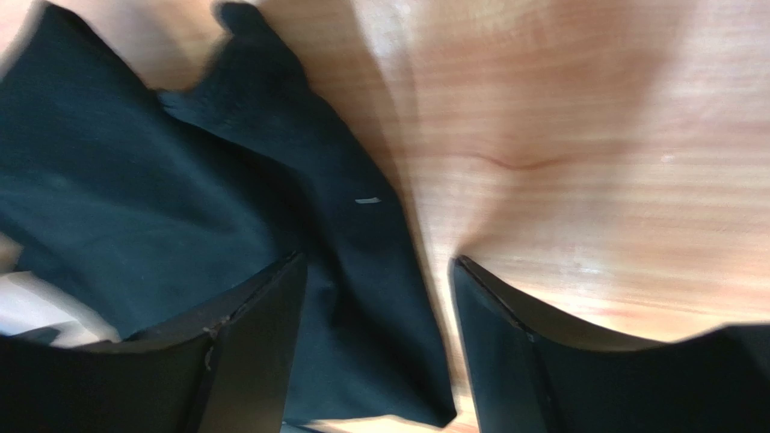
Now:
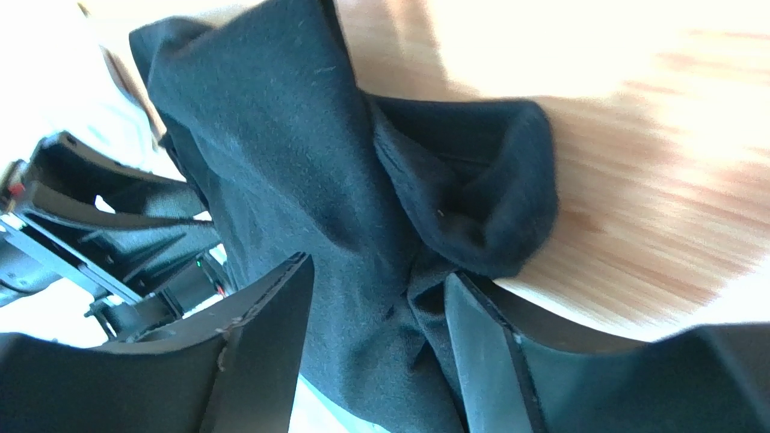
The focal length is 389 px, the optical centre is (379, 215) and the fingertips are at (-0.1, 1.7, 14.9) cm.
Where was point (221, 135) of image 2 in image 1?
[39, 179]
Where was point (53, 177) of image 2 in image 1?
out of view
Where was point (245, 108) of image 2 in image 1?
[50, 143]
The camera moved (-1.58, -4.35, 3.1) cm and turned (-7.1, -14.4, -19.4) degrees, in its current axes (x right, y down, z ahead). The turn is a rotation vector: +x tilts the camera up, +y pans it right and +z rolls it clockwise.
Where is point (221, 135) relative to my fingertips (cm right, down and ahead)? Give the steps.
Same point in image 1: (39, 179)
Lens distortion: small
Corrected for the turn = (39, 179) rotated by (7.1, 14.4, 19.4) degrees = (207, 57)
Parallax in y = 57 - 135 = -78 px
Pixels from centre = 57 - 215 = -158 px
Depth = (focal length * move down - pixels from centre * move ahead) / parallax = (389 * (-4.35) - (-158) * 3.1) / (-78) = (-1692.15 - (-489.8)) / (-78) = -1202.35 / (-78) = 15.4 cm
Right of the camera = (x - centre x) * depth / focal length = (221 - 379) * 15.4 / 389 = -6.3 cm
Down from the camera = (y - centre y) * depth / focal length = (135 - 215) * 15.4 / 389 = -3.2 cm
Offset = (right, down, depth) - fingertips = (-6.3, -3.2, 15.4) - (-0.1, 1.7, 14.9) = (-6.2, -4.9, 0.5) cm
Is that point where the fingertips would close? no
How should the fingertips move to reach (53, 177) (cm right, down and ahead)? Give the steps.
Same point in image 1: out of view, so can't triangulate
Estimated depth ~ 26.0 cm
Right of the camera ~ -22.1 cm
Down from the camera ~ -2.5 cm
Offset = (right, down, depth) - fingertips = (-22.1, -2.5, 26.0) - (-0.1, 1.7, 14.9) = (-22.0, -4.2, 11.1) cm
Is that point where the fingertips would close? no
